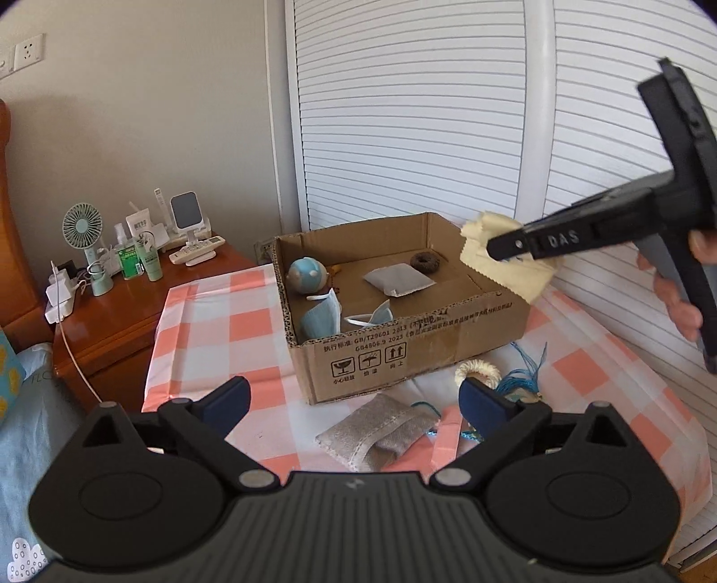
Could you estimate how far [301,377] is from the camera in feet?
0.913

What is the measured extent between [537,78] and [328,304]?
1.507 ft

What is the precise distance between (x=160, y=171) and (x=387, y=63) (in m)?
0.665

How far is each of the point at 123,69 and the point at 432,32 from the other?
0.773 m

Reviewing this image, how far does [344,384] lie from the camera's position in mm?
297

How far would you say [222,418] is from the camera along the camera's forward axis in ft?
0.356

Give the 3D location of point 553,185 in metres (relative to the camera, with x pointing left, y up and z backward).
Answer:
(-0.314, 0.183, -0.442)

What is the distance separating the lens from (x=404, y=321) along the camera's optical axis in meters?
0.278

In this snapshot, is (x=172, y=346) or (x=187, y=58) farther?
(x=187, y=58)

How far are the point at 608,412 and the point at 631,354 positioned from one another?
0.364m

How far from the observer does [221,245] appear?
0.722 metres

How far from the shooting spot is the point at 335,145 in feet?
2.805

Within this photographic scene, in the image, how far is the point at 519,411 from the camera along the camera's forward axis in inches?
3.72

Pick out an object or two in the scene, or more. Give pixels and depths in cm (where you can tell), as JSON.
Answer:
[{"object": "grey pouch", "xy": [399, 280], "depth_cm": 41.2}, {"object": "cream ring", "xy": [477, 372]}, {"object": "open cardboard box", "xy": [403, 354], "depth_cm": 30.0}, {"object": "checked desk", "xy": [211, 323], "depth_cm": 41.5}]

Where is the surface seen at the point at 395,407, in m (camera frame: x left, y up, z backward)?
(-0.035, -0.091, -0.277)

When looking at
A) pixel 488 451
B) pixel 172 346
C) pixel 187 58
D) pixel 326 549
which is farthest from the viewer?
pixel 187 58

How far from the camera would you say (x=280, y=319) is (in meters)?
0.418

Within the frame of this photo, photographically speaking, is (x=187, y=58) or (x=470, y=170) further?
(x=187, y=58)
